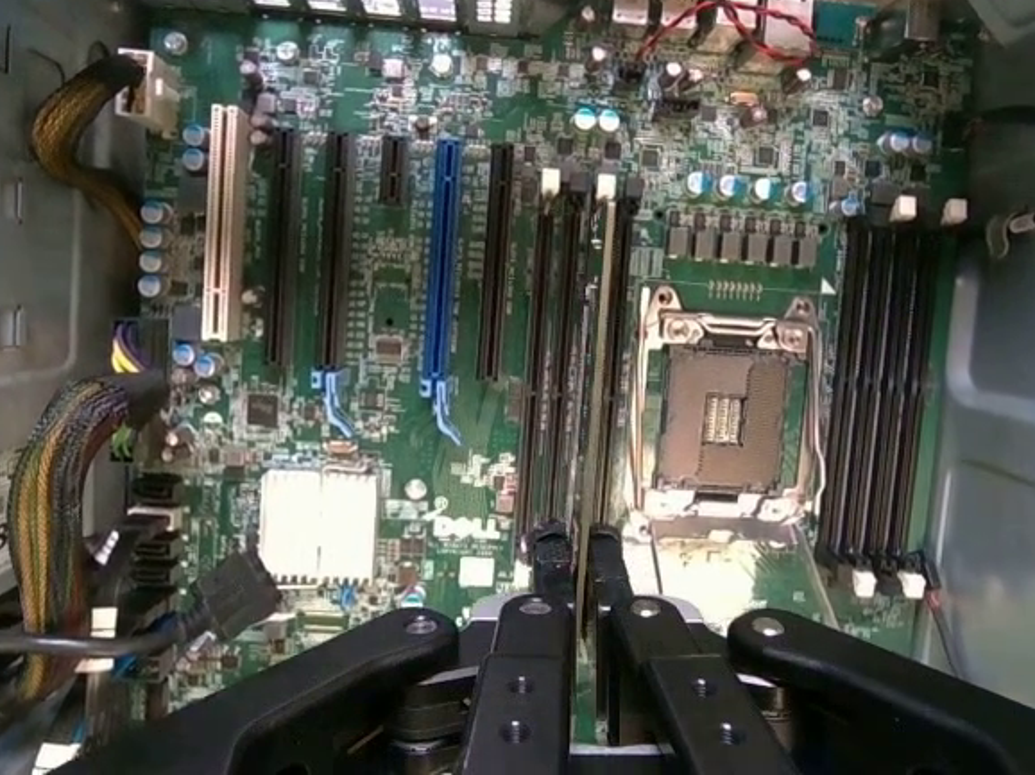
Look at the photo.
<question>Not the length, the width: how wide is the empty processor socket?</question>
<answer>~4.8 centimetres</answer>
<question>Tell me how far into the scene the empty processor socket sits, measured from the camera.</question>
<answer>~28.4 centimetres</answer>
